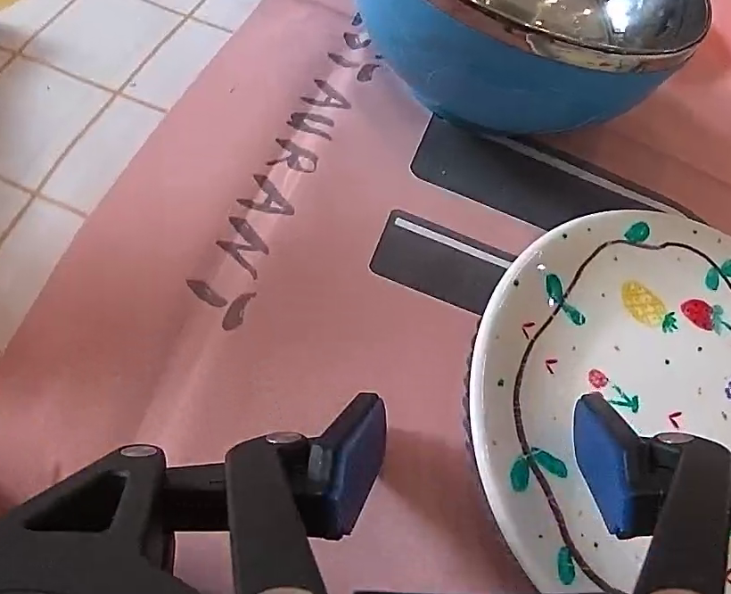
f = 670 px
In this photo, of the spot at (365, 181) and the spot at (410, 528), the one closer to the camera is the spot at (410, 528).
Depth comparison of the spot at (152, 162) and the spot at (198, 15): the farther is the spot at (198, 15).
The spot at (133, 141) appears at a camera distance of 20.1 cm.
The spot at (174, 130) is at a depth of 20.6 cm.
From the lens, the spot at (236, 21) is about 23.8 cm away.
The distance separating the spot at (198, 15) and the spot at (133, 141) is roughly 6.9 cm.
